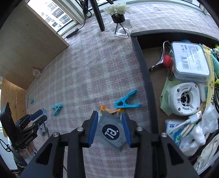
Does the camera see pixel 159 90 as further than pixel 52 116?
No

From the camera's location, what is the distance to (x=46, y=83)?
27.2cm

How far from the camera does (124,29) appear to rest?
167mm

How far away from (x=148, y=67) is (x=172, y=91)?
0.073 meters

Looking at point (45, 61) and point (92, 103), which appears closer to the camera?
point (92, 103)

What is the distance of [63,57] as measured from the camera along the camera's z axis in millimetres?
256

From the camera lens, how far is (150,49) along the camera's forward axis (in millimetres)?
156

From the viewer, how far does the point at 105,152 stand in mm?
158

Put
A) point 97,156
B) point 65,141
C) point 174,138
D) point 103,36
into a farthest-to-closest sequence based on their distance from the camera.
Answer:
point 103,36, point 97,156, point 174,138, point 65,141

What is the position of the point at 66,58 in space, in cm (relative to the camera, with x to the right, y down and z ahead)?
(-14.6, -11.2, 24.5)

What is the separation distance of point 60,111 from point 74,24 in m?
0.366

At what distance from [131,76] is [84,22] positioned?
31.5cm

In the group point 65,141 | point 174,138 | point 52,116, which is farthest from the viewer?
point 52,116

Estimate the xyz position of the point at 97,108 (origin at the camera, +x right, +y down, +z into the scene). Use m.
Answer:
(-0.026, 0.038, 0.180)

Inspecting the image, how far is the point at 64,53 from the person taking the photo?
10.16 inches

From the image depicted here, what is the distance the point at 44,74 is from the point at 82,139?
37.4cm

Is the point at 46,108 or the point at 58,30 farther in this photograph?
the point at 58,30

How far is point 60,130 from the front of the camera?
21.3 centimetres

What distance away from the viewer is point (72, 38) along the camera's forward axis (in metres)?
0.260

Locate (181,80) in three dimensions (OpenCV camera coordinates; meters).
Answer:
(0.114, -0.018, 0.098)

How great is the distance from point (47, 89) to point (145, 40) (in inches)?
14.06

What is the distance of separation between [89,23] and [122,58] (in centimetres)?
23.0

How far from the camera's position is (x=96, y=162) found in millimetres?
161
